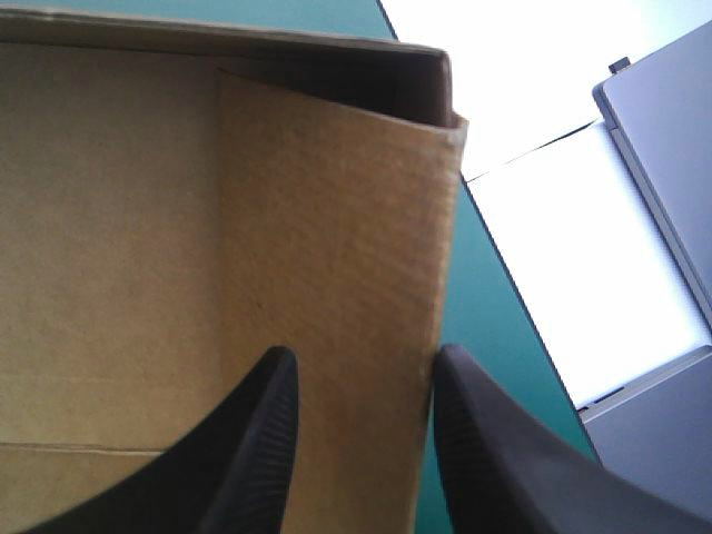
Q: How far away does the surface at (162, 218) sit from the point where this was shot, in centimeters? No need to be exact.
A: The range from the camera to the surface at (162, 218) is 19 cm.
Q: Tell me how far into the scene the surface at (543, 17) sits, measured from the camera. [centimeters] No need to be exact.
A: The surface at (543, 17) sits 38 cm from the camera.
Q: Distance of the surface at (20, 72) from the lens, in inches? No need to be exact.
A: The distance between the lens and the surface at (20, 72) is 7 in.
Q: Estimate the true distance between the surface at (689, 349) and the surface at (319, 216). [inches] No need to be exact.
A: From the surface at (689, 349) to the surface at (319, 216) it is 14 in.
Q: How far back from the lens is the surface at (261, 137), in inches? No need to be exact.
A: The surface at (261, 137) has a depth from the camera of 6 in.
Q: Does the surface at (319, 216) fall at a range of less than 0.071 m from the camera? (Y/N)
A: N
